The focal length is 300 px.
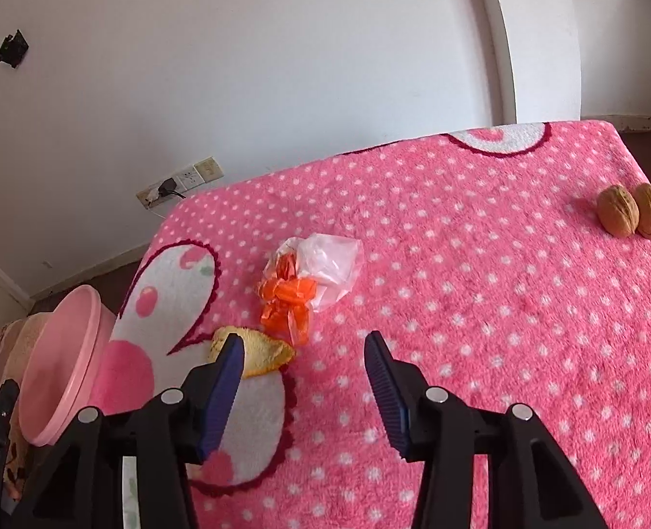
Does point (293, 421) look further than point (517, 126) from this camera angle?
No

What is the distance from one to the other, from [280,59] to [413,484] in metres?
0.899

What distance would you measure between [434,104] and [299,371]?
88.6cm

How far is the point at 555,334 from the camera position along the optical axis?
0.120 m

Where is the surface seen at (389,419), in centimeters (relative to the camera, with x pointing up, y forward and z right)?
(-4.8, 8.3, 2.1)

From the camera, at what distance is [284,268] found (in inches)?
6.45

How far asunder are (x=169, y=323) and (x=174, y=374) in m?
0.051

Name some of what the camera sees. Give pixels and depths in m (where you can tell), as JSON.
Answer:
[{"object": "yellow peel", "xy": [260, 351], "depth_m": 0.175}, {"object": "crumpled orange wrapper", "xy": [285, 304], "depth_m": 0.162}, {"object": "fluffy pink dotted blanket", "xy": [479, 323], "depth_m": 0.143}, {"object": "clear plastic bag", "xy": [333, 265]}]

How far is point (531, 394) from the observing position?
10.8 cm

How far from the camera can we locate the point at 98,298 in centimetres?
25.8

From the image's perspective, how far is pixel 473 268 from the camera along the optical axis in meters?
0.164

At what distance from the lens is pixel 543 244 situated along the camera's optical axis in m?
0.153

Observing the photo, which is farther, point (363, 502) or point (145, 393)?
point (145, 393)

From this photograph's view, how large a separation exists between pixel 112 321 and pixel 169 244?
0.368 feet

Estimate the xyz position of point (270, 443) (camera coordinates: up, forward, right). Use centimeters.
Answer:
(-9.7, 13.9, -2.8)

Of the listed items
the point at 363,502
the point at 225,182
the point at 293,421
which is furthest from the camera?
the point at 225,182

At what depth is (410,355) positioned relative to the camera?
14.7 cm

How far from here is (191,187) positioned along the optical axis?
1.014m
